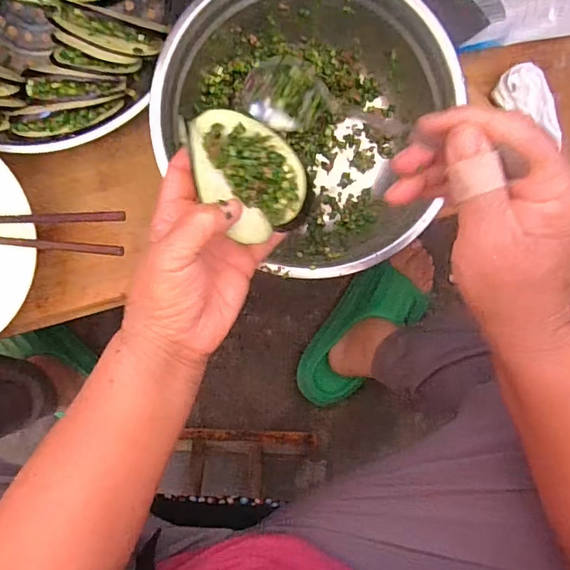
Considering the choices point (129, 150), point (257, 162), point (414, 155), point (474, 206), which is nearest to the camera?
point (474, 206)

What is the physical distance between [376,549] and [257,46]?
1.495ft

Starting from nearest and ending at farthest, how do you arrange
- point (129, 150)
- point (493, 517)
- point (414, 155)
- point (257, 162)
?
point (414, 155)
point (257, 162)
point (493, 517)
point (129, 150)

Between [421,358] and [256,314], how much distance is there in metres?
0.300

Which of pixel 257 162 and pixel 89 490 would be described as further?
pixel 257 162

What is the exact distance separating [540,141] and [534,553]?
289mm

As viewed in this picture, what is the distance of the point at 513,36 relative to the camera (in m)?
0.473

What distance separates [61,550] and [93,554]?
2.2cm

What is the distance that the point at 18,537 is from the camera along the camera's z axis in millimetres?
265

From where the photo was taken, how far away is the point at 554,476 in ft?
0.915

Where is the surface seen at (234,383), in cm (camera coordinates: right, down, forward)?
(-8.0, 15.7, 73.3)

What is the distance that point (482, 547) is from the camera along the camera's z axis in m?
0.356

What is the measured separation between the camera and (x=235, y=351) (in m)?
0.737

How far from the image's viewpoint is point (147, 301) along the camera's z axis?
0.285 m

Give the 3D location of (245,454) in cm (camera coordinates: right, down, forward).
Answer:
(-6.0, 25.8, 70.1)

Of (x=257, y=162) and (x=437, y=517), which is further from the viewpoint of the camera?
(x=437, y=517)

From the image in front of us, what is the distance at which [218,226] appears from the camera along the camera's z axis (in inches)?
11.14

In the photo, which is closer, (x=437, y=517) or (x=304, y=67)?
(x=304, y=67)

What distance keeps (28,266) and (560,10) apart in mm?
547

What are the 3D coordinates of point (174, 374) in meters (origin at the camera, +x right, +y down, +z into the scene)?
(-0.072, 0.058, 0.299)

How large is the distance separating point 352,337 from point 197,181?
41.7cm

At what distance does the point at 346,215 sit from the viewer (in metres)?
0.451

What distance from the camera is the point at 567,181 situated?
0.218m
